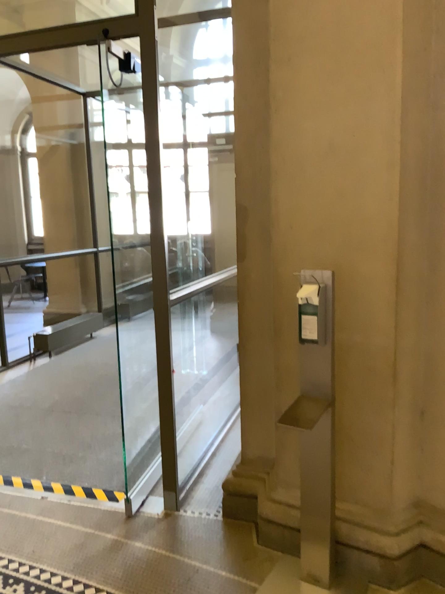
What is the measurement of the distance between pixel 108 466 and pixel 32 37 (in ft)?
8.20

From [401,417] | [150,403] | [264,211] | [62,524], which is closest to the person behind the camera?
[401,417]

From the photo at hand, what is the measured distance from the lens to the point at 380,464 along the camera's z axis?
2.12m

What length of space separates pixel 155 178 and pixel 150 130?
0.24 meters

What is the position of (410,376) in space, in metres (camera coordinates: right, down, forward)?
(0.79, 0.34, 2.09)

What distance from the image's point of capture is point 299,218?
7.04ft

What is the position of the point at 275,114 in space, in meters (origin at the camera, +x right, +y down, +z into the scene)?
(0.22, -0.77, 2.11)

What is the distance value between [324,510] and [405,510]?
40 cm

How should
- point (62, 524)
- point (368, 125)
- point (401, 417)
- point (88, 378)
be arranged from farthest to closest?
point (88, 378)
point (62, 524)
point (401, 417)
point (368, 125)

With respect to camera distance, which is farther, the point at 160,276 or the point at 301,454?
the point at 160,276

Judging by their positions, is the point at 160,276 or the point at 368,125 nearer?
the point at 368,125

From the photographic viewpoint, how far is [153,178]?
241 centimetres

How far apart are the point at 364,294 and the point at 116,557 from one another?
1663mm

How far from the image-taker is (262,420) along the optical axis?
2547 mm

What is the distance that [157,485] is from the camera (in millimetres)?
2902

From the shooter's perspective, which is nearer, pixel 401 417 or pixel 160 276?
pixel 401 417

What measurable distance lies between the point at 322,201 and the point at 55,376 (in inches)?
148

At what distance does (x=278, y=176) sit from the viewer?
2160 mm

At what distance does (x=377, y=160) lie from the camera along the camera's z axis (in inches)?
76.3

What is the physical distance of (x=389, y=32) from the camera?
185 cm

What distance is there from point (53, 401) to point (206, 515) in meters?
2.17

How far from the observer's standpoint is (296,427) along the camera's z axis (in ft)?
6.20

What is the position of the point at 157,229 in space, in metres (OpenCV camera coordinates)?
(-0.33, -0.33, 2.50)
